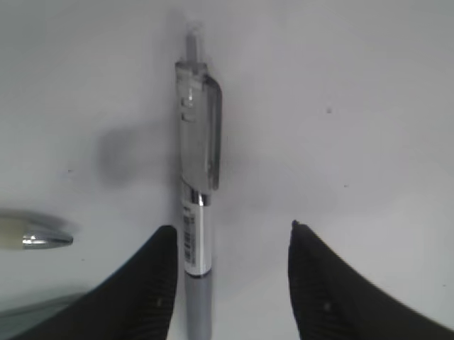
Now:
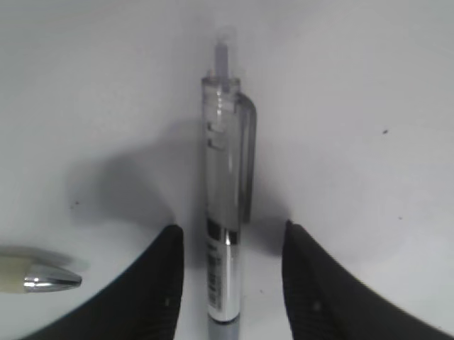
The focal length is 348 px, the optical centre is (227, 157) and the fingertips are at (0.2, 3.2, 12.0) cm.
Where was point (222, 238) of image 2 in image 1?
[195, 199]
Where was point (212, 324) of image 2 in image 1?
[188, 278]
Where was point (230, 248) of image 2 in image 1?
[203, 208]
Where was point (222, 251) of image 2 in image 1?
[195, 211]
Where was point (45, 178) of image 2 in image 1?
[43, 149]
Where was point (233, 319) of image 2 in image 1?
[207, 272]
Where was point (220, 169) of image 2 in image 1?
[192, 138]
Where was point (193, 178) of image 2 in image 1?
[169, 149]
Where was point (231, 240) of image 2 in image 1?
[204, 202]
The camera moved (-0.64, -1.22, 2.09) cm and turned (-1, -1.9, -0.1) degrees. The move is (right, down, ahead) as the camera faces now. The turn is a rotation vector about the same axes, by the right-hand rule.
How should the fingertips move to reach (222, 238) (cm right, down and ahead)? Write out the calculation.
In image 1: (195, 199)
Lens distortion: small
With the camera's turn undone = (195, 199) rotated by (1, 1.9, 0.1) degrees = (207, 193)
Disparity in y = 193 - 238 = -45 px
Pixels from centre = 193 - 157 = 36 px
Depth = (focal length · move down - pixels from centre · move ahead) / disparity = (348 · (-1.22) - 36 · 2.09) / (-45) = (-424.56 - 75.24) / (-45) = -499.8 / (-45) = 11.1 cm
Right of the camera = (x - centre x) · depth / focal length = (222 - 227) · 11.1 / 348 = -0.2 cm
Down from the camera = (y - centre y) · depth / focal length = (238 - 157) · 11.1 / 348 = 2.6 cm
Offset = (right, down, depth) - fingertips = (-0.2, 2.6, 11.1) - (0.2, 3.2, 12.0) = (-0.4, -0.6, -0.9) cm
Would closing now pinch that exact spot? yes
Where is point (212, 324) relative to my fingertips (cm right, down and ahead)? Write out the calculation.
In image 1: (188, 278)
Lens distortion: small
With the camera's turn undone = (188, 278) rotated by (1, 1.9, 0.1) degrees = (200, 271)
Disparity in y = 271 - 324 = -53 px
Pixels from centre = 271 - 157 = 114 px
Depth = (focal length · move down - pixels from centre · move ahead) / disparity = (348 · (-1.22) - 114 · 2.09) / (-53) = (-424.56 - 238.26) / (-53) = -662.82 / (-53) = 12.5 cm
Right of the camera = (x - centre x) · depth / focal length = (212 - 227) · 12.5 / 348 = -0.5 cm
Down from the camera = (y - centre y) · depth / focal length = (324 - 157) · 12.5 / 348 = 6.0 cm
Offset = (right, down, depth) - fingertips = (-0.5, 6.0, 12.5) - (0.2, 3.2, 12.0) = (-0.7, 2.8, 0.5) cm
Would closing now pinch that exact spot? no
